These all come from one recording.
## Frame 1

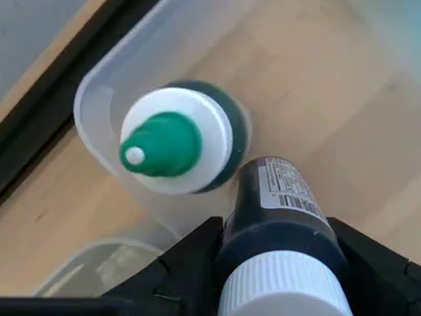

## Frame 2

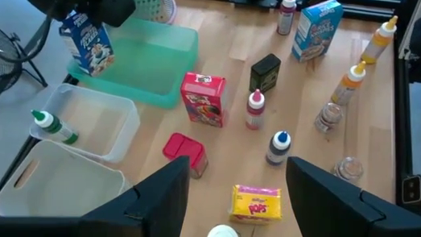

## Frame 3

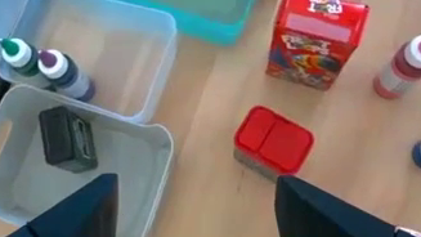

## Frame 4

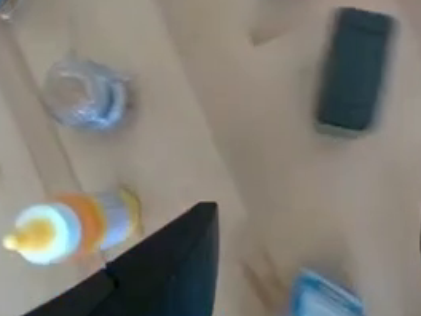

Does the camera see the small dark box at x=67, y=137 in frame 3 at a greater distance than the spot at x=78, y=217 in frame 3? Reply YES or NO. YES
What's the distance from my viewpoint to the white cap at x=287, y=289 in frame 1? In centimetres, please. 5.7
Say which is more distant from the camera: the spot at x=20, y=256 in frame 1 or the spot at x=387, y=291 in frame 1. spot at x=20, y=256 in frame 1
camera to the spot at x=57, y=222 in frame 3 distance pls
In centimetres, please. 7.3
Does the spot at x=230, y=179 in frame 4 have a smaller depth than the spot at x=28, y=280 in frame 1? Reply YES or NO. NO
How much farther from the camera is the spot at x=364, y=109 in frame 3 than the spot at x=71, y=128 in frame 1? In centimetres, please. 29.5
